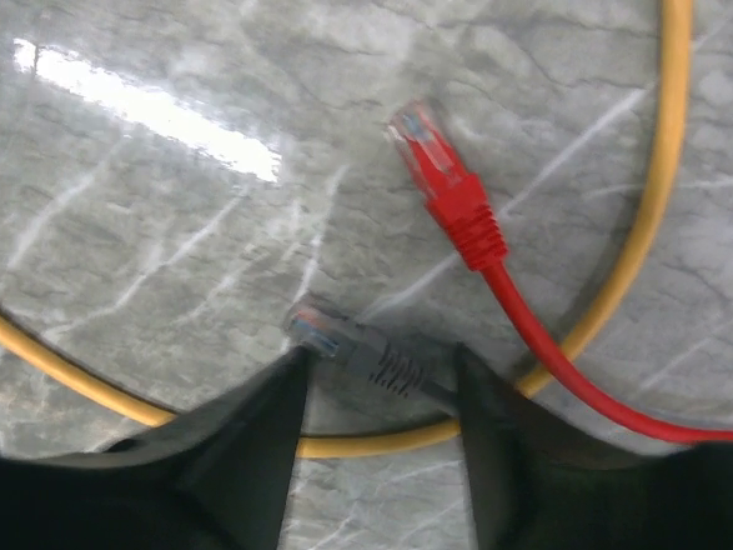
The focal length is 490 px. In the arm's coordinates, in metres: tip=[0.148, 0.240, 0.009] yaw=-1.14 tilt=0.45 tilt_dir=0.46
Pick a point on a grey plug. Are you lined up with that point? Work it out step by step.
Grey plug: at (345, 344)
Going straight down, the gripper lands at: (380, 358)
Error right in the picture ≈ -0.009 m
Error up in the picture ≈ 0.010 m
Picture right, in the arm's axes = (cos(yaw), sin(yaw)) = (cos(-1.14), sin(-1.14)) = (0.418, -0.909)
Picture up, in the arm's axes = (-sin(yaw), cos(yaw)) = (0.909, 0.418)
Move = error right × picture right + error up × picture up = -0.009 × (0.418, -0.909) + 0.010 × (0.909, 0.418) = (0.005, 0.012) m
Target = tip + move = (0.148, 0.240) + (0.005, 0.012) = (0.153, 0.252) m
Length of the move = √(0.005² + 0.012²) = 0.013 m
Lined up (within 0.02 m)? 0.013 < 0.02, so yes
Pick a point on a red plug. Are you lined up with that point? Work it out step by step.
Red plug: at (432, 156)
Going straight down, the gripper lands at: (380, 358)
Error right in the picture ≈ 0.015 m
Error up in the picture ≈ 0.060 m
Picture right, in the arm's axes = (cos(yaw), sin(yaw)) = (cos(-1.14), sin(-1.14)) = (0.418, -0.909)
Picture up, in the arm's axes = (-sin(yaw), cos(yaw)) = (0.909, 0.418)
Move = error right × picture right + error up × picture up = 0.015 × (0.418, -0.909) + 0.060 × (0.909, 0.418) = (0.061, 0.011) m
Target = tip + move = (0.148, 0.240) + (0.061, 0.011) = (0.209, 0.251) m
Length of the move = √(0.061² + 0.011²) = 0.062 m
Lined up (within 0.02 m)? 0.062 ≥ 0.02, so no
